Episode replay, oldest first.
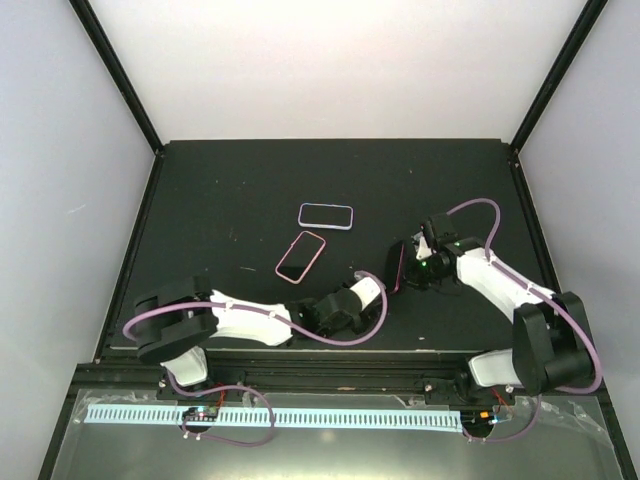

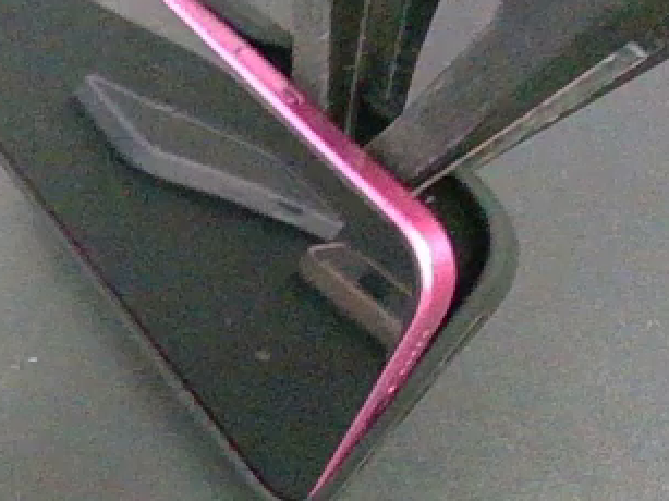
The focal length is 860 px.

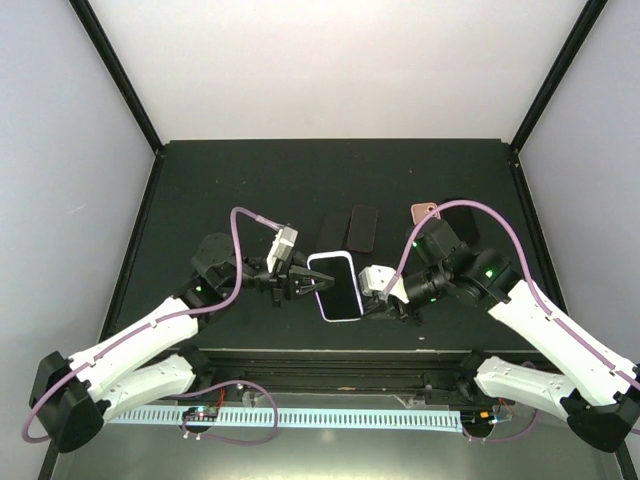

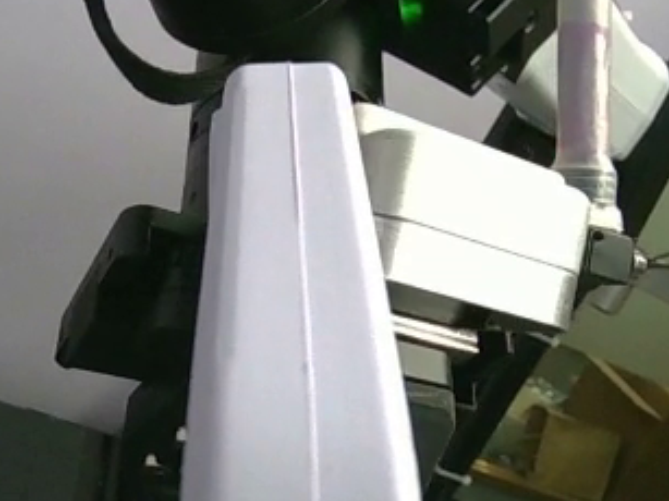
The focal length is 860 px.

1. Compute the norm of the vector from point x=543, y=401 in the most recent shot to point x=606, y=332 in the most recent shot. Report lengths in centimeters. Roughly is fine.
About 32 cm apart.
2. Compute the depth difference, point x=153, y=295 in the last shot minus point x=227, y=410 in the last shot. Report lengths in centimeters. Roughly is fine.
The gap is 12 cm.
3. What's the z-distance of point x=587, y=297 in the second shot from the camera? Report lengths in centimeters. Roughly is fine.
Point x=587, y=297 in the second shot sits about 22 cm away.
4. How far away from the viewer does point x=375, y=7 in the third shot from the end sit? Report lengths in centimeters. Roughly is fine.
Estimated at 15 cm.
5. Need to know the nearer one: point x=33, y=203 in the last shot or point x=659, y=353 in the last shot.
The closer one is point x=33, y=203 in the last shot.
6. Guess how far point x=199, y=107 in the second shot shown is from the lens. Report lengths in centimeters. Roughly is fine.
It's 16 cm away.
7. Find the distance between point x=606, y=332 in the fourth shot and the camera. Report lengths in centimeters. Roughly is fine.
Maybe 294 cm.
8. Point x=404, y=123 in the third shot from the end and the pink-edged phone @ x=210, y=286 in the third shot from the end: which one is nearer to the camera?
Pretty sure it's point x=404, y=123 in the third shot from the end.
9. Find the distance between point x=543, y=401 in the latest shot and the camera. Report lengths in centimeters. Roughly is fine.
Approximately 298 cm.
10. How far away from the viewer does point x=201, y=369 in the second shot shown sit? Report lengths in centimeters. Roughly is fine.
I'd estimate 18 cm.
